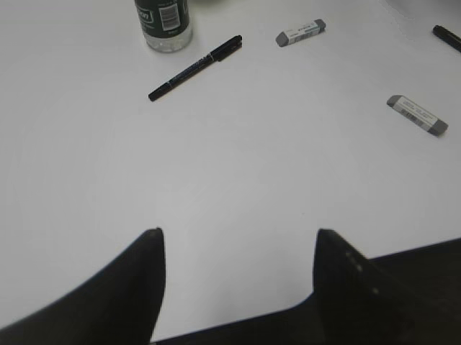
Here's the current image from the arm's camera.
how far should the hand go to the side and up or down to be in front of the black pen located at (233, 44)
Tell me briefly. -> Just 0.3 cm to the left and 4.7 cm up.
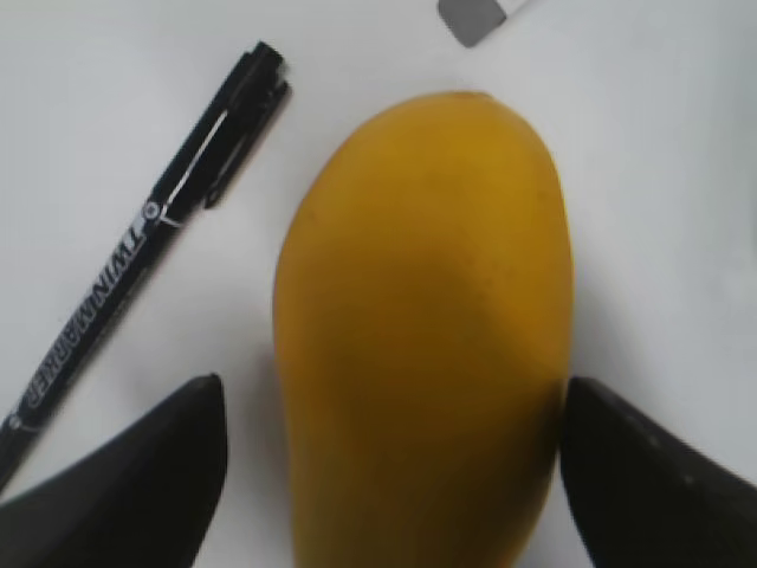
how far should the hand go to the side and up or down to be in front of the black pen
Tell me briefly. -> Just 5.1 cm to the left and 3.8 cm up.
